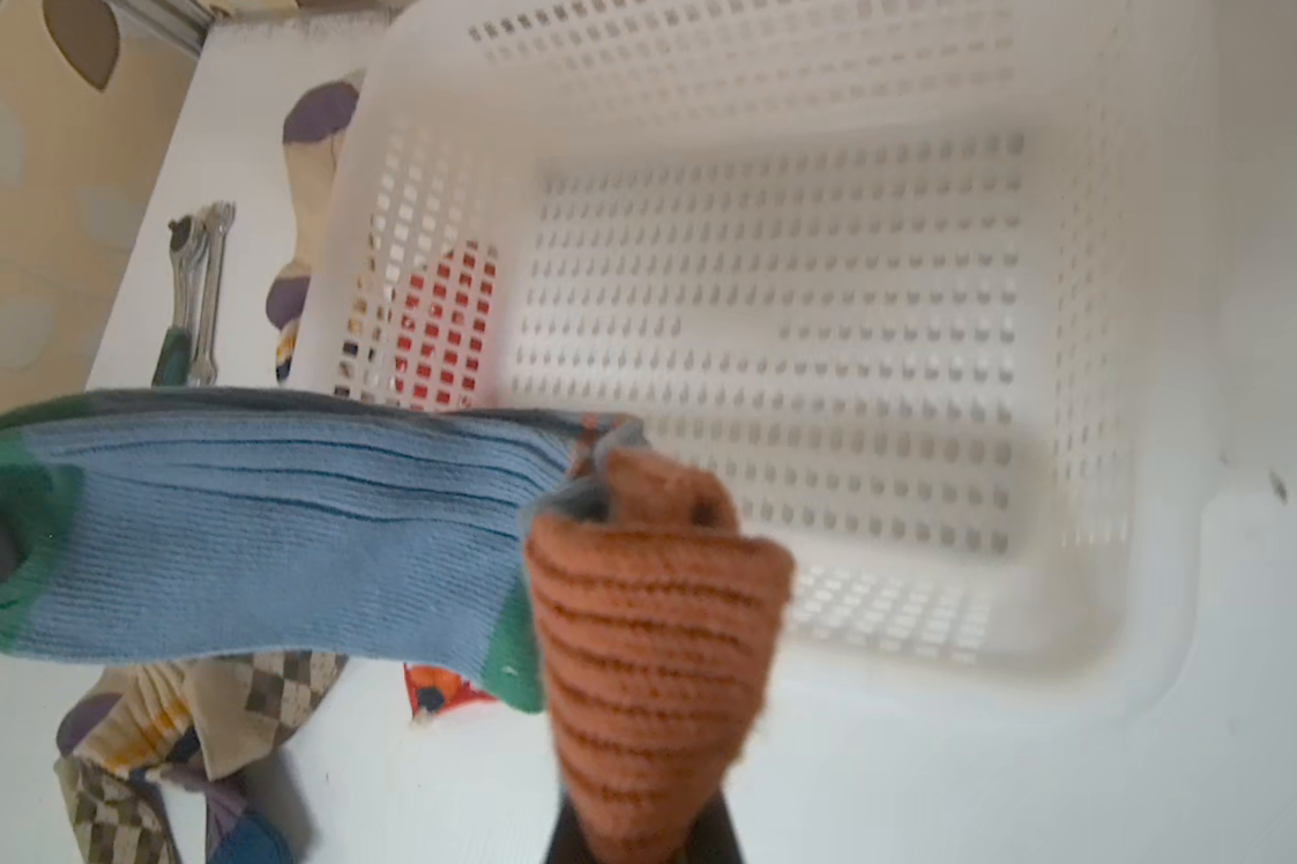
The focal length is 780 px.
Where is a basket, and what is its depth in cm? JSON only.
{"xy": [781, 176], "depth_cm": 38.2}
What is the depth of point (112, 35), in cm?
67.1
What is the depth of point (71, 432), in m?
0.20
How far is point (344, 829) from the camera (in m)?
0.41
